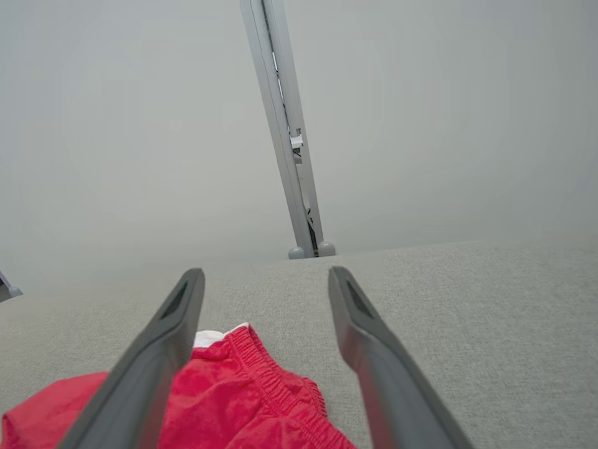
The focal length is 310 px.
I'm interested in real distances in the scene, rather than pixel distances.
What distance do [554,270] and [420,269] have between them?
12.3 cm

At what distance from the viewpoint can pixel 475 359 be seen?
249mm

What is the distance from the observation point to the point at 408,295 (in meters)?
0.329

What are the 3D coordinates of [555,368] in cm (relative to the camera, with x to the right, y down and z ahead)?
(18.1, 10.1, 23.3)

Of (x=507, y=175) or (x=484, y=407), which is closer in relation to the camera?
(x=484, y=407)

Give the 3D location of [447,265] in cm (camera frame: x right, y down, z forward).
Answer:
(16.6, 4.7, 37.0)

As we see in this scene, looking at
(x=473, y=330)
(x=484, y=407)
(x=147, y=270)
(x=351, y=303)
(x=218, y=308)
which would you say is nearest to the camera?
(x=351, y=303)

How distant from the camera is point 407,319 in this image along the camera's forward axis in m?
0.297

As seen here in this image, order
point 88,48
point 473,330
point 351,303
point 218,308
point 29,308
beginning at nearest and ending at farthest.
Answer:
point 351,303, point 473,330, point 218,308, point 29,308, point 88,48

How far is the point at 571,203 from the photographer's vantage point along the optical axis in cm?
64.7

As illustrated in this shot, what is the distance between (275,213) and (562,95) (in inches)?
21.79

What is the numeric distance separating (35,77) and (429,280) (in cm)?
82.6

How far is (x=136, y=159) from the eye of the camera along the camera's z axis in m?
0.656

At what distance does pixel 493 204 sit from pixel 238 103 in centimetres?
54.6

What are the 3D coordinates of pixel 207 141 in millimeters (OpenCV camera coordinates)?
(-194, -174, 632)

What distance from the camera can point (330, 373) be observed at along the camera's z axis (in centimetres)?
25.4

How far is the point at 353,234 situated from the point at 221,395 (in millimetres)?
560

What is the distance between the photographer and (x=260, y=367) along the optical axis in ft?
0.744

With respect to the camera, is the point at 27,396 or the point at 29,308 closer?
the point at 27,396

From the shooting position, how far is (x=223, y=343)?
0.810ft

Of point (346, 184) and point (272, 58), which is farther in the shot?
point (346, 184)

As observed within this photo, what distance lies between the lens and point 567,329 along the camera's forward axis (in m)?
0.263

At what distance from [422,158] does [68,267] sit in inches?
37.70
